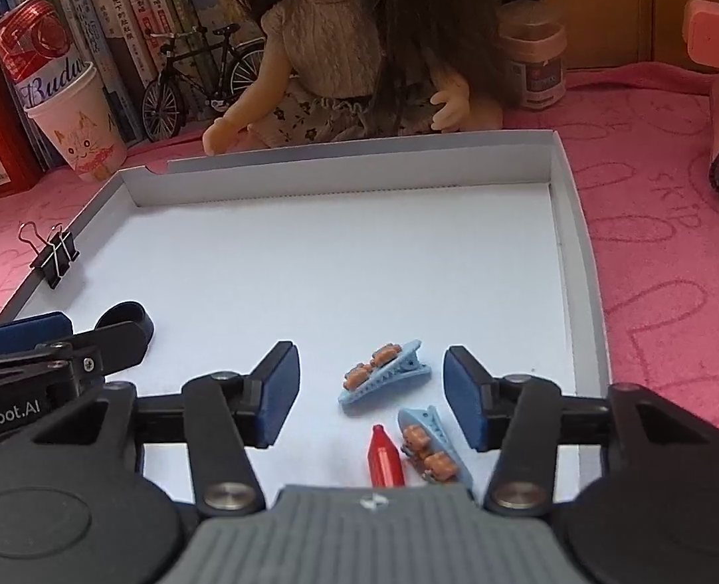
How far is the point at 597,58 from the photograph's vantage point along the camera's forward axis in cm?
33.6

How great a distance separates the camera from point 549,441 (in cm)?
7.2

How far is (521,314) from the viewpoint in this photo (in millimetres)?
208

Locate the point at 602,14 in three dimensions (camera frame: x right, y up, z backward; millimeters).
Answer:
(193, 214, -312)

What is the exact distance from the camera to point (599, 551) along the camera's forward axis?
0.152ft

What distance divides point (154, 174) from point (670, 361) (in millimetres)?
333

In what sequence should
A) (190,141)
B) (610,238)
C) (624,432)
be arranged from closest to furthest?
(624,432) < (610,238) < (190,141)

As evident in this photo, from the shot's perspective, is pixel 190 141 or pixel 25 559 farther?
pixel 190 141

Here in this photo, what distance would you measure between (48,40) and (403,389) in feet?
1.298

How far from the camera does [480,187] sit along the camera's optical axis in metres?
0.272

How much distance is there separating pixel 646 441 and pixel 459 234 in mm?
193

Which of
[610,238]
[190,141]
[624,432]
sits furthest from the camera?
[190,141]

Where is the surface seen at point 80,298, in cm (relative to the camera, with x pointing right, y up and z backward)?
(-17.9, -0.9, -28.3)

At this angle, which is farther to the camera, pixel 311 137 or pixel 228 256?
pixel 311 137

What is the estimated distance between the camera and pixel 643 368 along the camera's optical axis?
17.6 centimetres

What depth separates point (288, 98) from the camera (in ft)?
1.132

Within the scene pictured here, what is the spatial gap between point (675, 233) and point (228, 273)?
24.3cm

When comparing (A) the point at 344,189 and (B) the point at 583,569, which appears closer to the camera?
(B) the point at 583,569

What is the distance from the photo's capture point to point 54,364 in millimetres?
138

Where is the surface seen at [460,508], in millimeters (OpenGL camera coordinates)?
(12, -27, -57)

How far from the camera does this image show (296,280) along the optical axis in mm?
256

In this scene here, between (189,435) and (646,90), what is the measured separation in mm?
397

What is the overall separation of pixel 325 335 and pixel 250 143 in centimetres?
17.0
